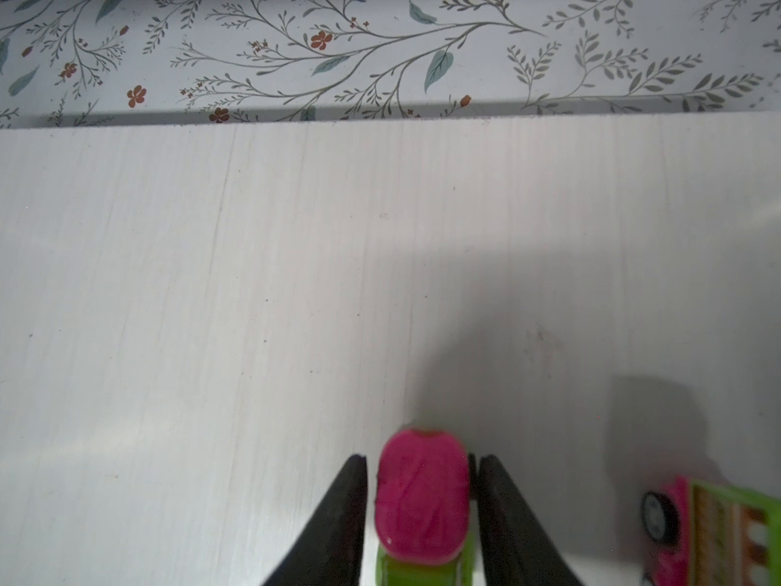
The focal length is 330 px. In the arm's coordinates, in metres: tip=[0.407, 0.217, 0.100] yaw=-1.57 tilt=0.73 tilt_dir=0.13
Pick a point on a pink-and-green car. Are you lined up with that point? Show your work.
Pink-and-green car: pixel (423, 502)
Where the gripper would land, going straight down: (419, 473)
Gap right in the image ≈ 0.003 m
Gap up in the image ≈ -0.004 m
Image right, in the arm's axes = (cos(yaw), sin(yaw)) = (cos(-1.57), sin(-1.57)) = (0.001, -1.000)
Image up, in the arm's axes = (-sin(yaw), cos(yaw)) = (1.000, 0.001)
Move = gap right · image right + gap up · image up = 0.003 · (0.001, -1.000) + (-0.004) · (1.000, 0.001) = (-0.004, -0.003) m
New position = tip + move = (0.407, 0.217) + (-0.004, -0.003) = (0.403, 0.214) m
Length of the move = √((-0.004)² + (-0.003)²) = 0.005 m
Lined up (within 0.02 m)? 0.005 < 0.02, so yes
